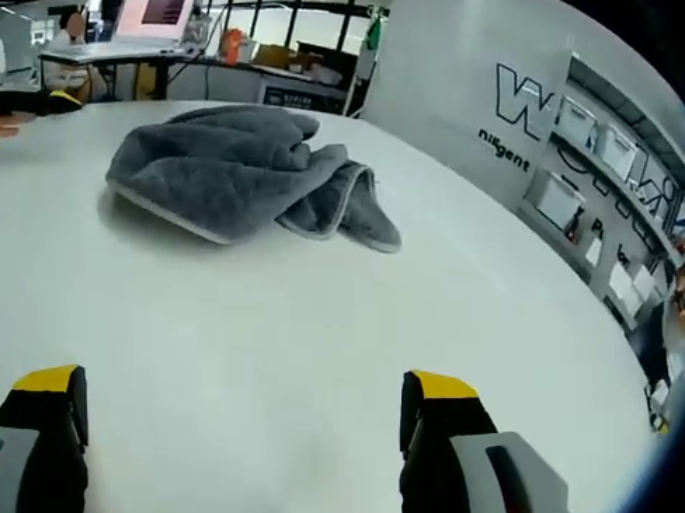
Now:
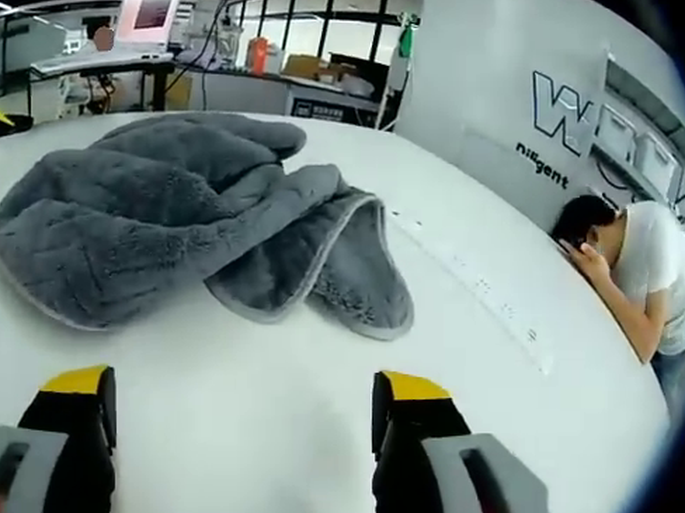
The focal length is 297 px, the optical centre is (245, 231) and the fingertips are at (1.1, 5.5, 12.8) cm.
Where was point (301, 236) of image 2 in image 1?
[329, 189]
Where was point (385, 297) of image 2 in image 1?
[384, 226]
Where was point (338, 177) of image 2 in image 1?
[346, 153]
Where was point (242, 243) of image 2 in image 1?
[306, 188]
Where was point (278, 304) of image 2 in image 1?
[323, 229]
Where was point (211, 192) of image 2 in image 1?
[291, 155]
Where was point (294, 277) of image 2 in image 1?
[330, 212]
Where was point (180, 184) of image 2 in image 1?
[278, 149]
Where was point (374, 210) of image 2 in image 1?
[367, 177]
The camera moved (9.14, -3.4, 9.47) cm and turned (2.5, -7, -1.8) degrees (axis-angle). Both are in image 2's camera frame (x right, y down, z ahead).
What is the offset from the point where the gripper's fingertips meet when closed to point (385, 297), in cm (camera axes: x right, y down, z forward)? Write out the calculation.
Same point in image 1: (384, 226)
Lens distortion: too large to triangulate
Depth by eye ≈ 18.8 cm
Right of the camera ≈ 9.8 cm
Down from the camera ≈ 4.6 cm
Offset = (right, down, depth) − fingertips = (9.8, 4.6, 18.8) − (1.1, 5.5, 12.8) = (8.7, -0.9, 6.0) cm
If I closed now, would that point be between the fingertips? no
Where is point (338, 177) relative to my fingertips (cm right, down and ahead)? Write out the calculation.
Same point in image 1: (346, 153)
Lens distortion: too large to triangulate
Depth by eye ≈ 22.7 cm
Right of the camera ≈ 7.5 cm
Down from the camera ≈ -4.4 cm
Offset = (right, down, depth) − fingertips = (7.5, -4.4, 22.7) − (1.1, 5.5, 12.8) = (6.4, -9.9, 9.9) cm
If I closed now, would that point be between the fingertips? no
